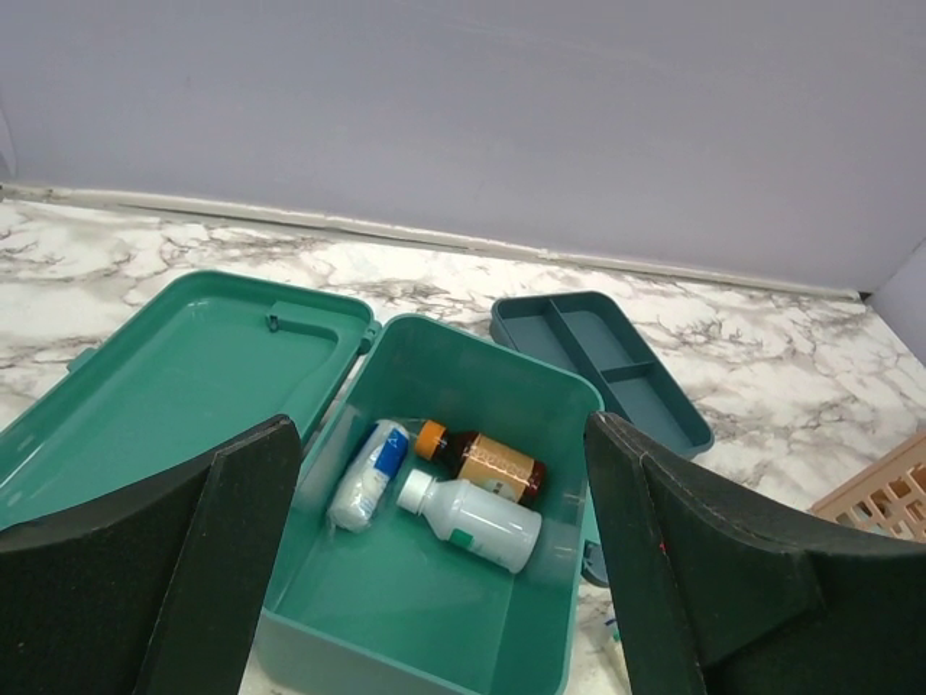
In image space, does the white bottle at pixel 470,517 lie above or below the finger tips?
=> below
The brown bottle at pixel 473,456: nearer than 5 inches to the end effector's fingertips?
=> no
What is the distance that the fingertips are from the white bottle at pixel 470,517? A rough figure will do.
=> approximately 10 inches
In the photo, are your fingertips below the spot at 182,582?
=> no
